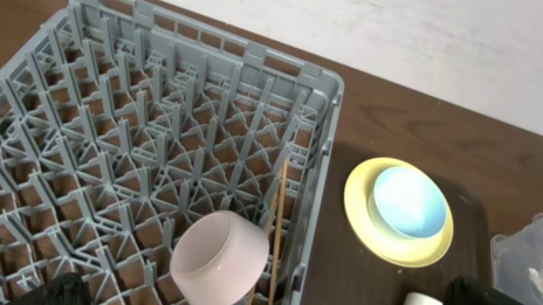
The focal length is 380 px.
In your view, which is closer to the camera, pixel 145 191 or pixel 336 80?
pixel 145 191

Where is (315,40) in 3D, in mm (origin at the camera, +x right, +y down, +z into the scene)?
(85, -219, 750)

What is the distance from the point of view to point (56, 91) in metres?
0.586

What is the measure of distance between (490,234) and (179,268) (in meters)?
0.516

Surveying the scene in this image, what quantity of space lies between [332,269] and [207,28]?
1.394 ft

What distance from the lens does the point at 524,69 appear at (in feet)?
2.280

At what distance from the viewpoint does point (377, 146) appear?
2.239 ft

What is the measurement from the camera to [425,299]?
1.621ft

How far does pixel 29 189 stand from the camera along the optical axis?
49.4 centimetres

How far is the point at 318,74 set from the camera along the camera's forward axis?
61.5 centimetres

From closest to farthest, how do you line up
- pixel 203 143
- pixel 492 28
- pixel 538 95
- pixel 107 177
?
pixel 107 177 < pixel 203 143 < pixel 492 28 < pixel 538 95

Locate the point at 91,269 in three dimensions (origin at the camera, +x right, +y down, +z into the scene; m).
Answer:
(-0.221, 0.144, 0.456)

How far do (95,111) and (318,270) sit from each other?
1.353ft

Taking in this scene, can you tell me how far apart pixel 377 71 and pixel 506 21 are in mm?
228

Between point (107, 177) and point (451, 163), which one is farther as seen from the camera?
point (451, 163)

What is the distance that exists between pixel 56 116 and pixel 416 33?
0.612 meters

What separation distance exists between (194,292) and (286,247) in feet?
0.522

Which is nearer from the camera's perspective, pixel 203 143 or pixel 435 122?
pixel 203 143

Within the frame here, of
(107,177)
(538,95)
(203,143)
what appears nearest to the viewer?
(107,177)

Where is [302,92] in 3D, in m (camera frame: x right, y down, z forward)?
(0.052, -0.101, 0.649)

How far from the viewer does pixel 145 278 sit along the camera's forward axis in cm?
46.6

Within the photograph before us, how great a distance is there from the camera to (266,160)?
0.597m

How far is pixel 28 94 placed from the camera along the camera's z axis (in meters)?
0.568
